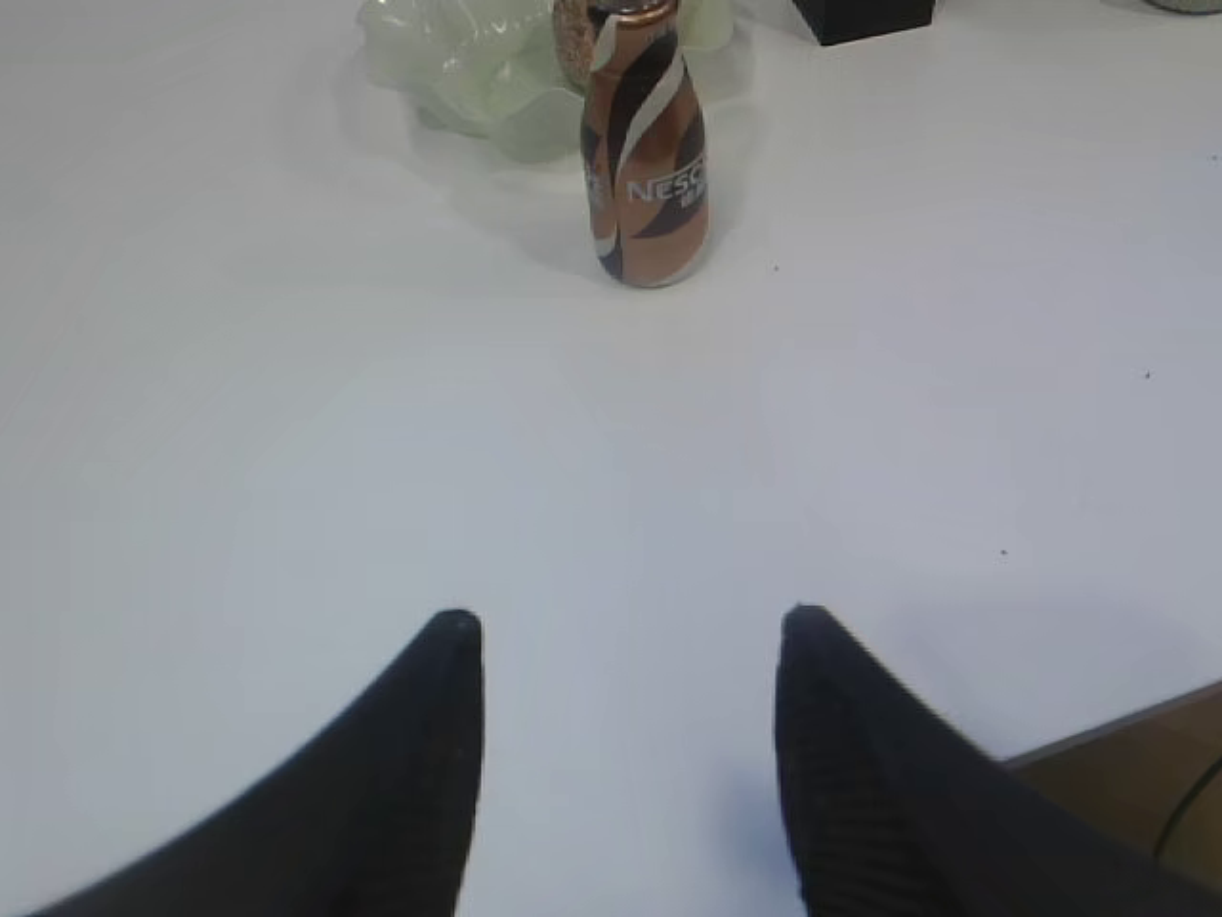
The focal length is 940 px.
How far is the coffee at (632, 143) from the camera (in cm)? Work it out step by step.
Actual size ≈ 5.5 cm
Endpoints: (581, 146), (705, 140)
Size in the image = √((705 - 581)² + (146 - 140)²) = 124 px
Distance = focal length · actual size / size in the image = 940 · 5.5 / 124 = 41.7 cm
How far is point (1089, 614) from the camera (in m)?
0.354
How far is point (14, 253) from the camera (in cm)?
53.5
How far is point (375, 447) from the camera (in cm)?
42.9
